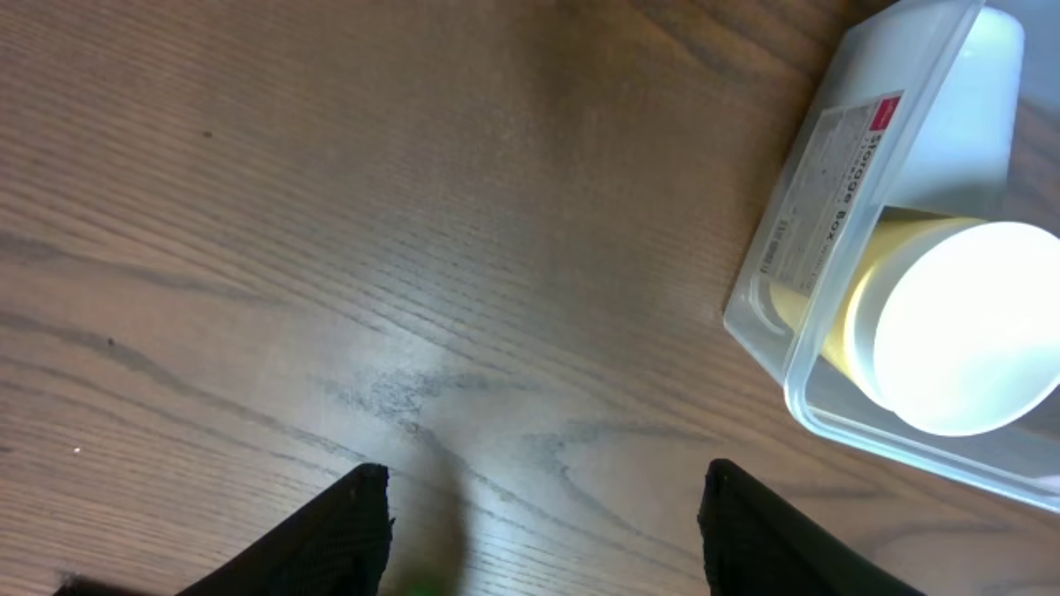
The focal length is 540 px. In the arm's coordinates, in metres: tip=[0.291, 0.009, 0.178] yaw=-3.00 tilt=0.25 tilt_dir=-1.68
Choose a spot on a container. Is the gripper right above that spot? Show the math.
Container: at (906, 143)
Where the gripper would land: (509, 286)
Gap right in the image ≈ 0.131 m
Gap up in the image ≈ 0.068 m
Image right, in the arm's axes = (cos(yaw), sin(yaw)) = (cos(-3.00), sin(-3.00)) = (-0.990, -0.141)
Image up, in the arm's axes = (-sin(yaw), cos(yaw)) = (0.141, -0.990)
Move = gap right · image right + gap up · image up = 0.131 · (-0.990, -0.141) + 0.068 · (0.141, -0.990) = (-0.120, -0.086) m
Goal = tip + move = (0.291, 0.009) + (-0.120, -0.086) = (0.171, -0.077) m
Distance to move = √((-0.120)² + (-0.086)²) = 0.148 m
Lined up (within 0.02 m)? 0.148 ≥ 0.02, so no
